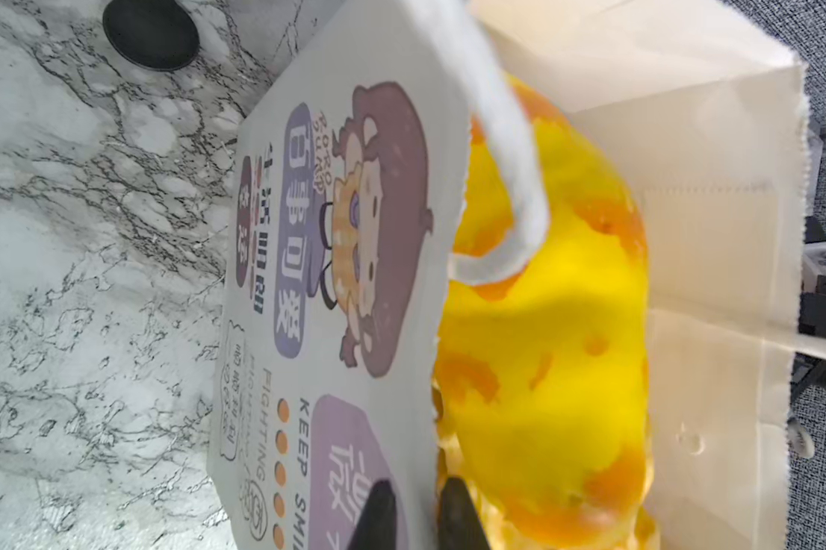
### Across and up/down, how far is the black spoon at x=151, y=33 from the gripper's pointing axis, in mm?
145 mm left, 50 mm up.

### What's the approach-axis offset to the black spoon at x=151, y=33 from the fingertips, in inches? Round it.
Approximately 10 in.

